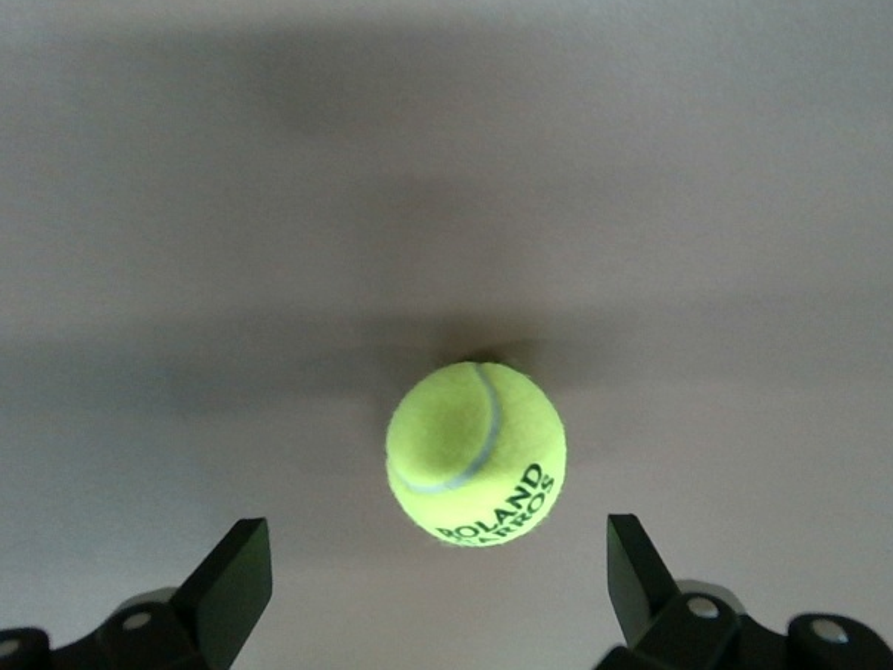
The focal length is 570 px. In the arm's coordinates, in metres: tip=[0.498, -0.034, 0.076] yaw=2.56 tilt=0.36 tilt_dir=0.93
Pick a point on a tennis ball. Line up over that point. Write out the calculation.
Tennis ball: at (475, 434)
Going straight down, the gripper lands at: (444, 464)
Error right in the picture ≈ 0.010 m
Error up in the picture ≈ 0.008 m
Picture right, in the arm's axes = (cos(yaw), sin(yaw)) = (cos(2.56), sin(2.56)) = (-0.836, 0.549)
Picture up, in the arm's axes = (-sin(yaw), cos(yaw)) = (-0.549, -0.836)
Move = error right · picture right + error up · picture up = 0.010 · (-0.836, 0.549) + 0.008 · (-0.549, -0.836) = (-0.013, -0.001) m
Target = tip + move = (0.498, -0.034) + (-0.013, -0.001) = (0.485, -0.035) m
Distance to move = √((-0.013)² + (-0.001)²) = 0.013 m
Lined up already (within 0.02 m)? 0.013 < 0.02, so yes
